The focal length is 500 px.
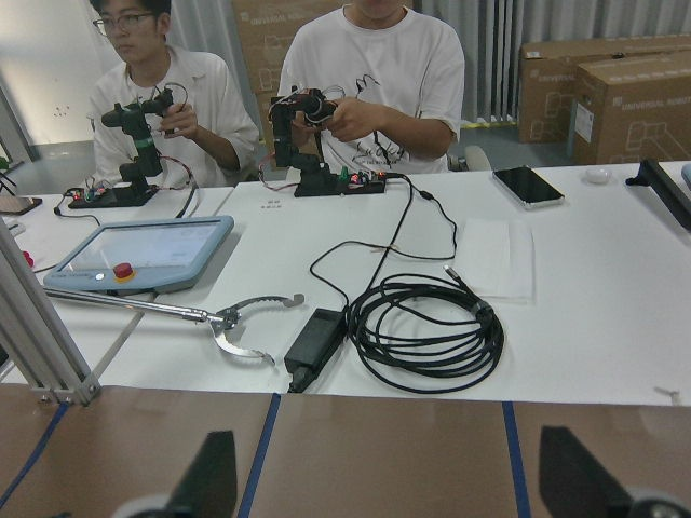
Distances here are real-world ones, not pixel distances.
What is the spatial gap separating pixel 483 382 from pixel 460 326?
0.097 m

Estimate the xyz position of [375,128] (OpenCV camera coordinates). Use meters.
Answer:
(0.063, -0.300, 1.158)

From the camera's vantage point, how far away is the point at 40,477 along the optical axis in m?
0.491

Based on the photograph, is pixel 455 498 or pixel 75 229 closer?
pixel 455 498

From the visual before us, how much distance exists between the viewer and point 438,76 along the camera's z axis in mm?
1347

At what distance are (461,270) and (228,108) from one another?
1019mm

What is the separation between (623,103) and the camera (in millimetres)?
2261

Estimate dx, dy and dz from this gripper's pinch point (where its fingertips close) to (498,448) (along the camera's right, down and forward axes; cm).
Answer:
(12.5, 11.5, 29.8)

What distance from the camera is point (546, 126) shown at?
9.473 feet

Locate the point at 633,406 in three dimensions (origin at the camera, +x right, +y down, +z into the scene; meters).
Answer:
(0.271, 0.140, 0.475)

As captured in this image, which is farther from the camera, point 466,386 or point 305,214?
point 305,214

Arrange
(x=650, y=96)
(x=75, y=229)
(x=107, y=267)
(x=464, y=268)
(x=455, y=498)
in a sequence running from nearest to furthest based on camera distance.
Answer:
1. (x=455, y=498)
2. (x=464, y=268)
3. (x=107, y=267)
4. (x=75, y=229)
5. (x=650, y=96)

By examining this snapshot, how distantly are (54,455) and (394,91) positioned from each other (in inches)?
45.27

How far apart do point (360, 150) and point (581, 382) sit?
909 millimetres

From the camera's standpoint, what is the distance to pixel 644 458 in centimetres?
43.3

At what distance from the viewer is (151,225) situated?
3.288 ft

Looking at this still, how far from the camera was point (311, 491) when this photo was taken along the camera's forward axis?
447 mm

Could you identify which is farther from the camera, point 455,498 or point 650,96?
point 650,96

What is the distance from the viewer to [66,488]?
18.80 inches

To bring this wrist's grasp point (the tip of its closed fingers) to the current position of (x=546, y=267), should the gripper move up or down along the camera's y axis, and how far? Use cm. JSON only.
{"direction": "up", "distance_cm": 4.5}

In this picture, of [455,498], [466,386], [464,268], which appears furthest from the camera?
[464,268]

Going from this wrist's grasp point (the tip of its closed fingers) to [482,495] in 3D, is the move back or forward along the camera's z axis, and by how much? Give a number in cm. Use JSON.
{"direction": "forward", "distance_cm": 26.4}

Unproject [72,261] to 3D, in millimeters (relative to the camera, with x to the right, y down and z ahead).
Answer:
(-506, 5, 923)

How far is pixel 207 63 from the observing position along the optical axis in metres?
1.468

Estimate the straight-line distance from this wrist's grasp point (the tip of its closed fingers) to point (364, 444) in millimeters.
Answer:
341

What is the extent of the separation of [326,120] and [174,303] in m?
0.516

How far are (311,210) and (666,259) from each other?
0.632 metres
